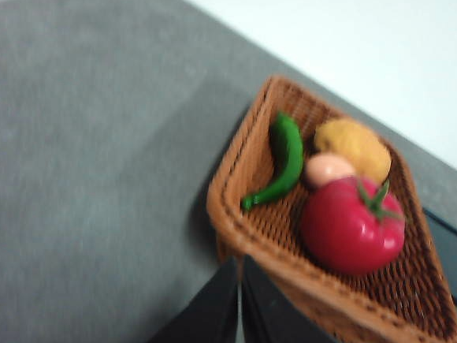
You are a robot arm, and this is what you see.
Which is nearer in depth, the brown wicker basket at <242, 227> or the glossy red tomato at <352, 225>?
The brown wicker basket.

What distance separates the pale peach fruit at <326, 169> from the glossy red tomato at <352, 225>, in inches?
4 in.

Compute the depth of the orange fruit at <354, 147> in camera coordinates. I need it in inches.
15 in.

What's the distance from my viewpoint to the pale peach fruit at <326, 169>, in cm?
36 cm.

